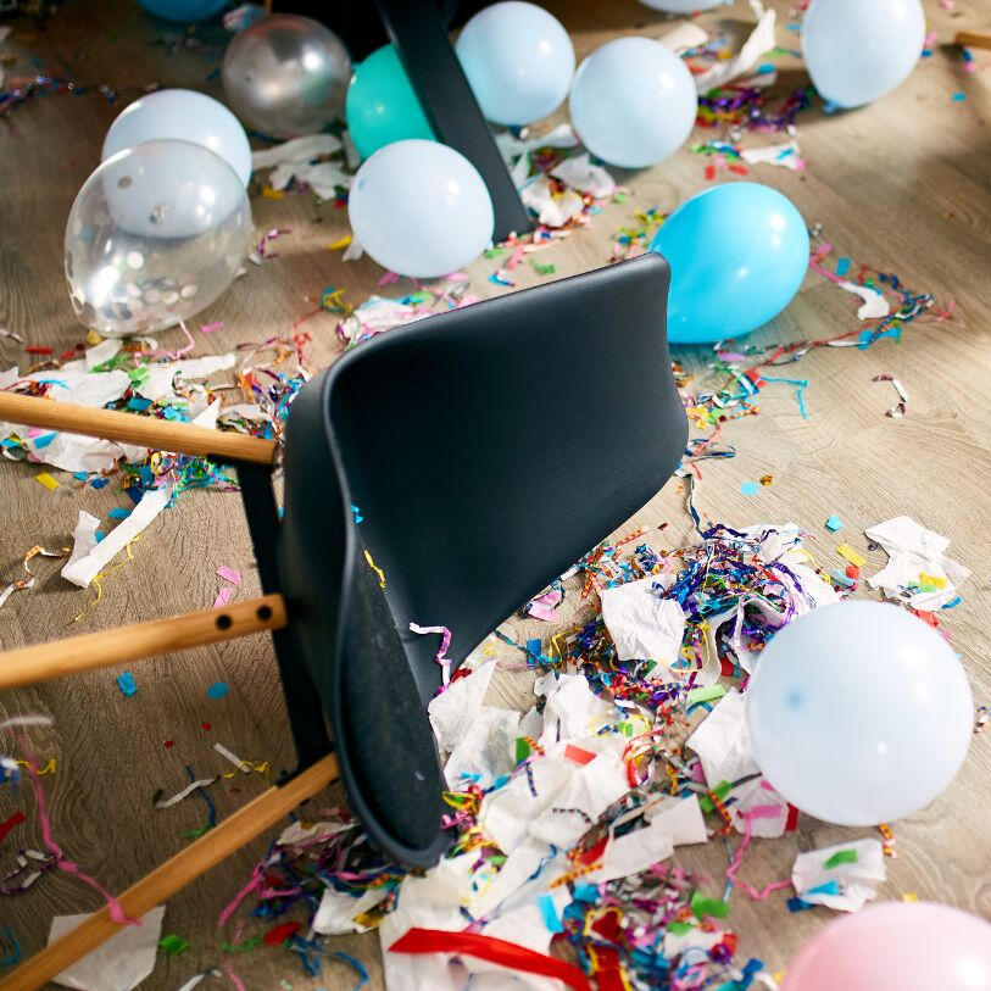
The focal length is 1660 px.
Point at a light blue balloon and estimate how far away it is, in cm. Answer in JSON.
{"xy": [731, 261], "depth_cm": 222.3}
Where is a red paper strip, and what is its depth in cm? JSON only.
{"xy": [491, 953], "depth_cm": 169.0}
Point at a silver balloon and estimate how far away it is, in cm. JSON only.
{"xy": [154, 238], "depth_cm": 228.4}
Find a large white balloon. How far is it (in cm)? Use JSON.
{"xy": [858, 712], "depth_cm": 164.2}
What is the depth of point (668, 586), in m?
2.012
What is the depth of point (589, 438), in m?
1.837
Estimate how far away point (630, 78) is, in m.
2.538
